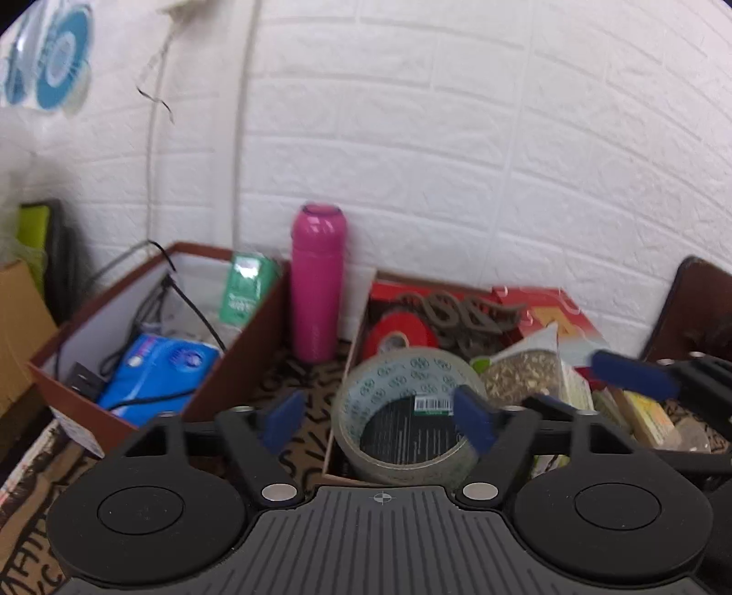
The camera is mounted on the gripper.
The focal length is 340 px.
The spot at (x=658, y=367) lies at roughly 13.1 centimeters from the camera.
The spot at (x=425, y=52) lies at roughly 30.5 centimeters from the camera.
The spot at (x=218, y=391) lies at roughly 25.9 centimeters from the camera.
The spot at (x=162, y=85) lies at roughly 32.9 centimeters from the camera.
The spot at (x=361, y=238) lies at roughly 42.1 centimeters from the camera.
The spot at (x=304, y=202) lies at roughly 40.5 centimeters from the camera.
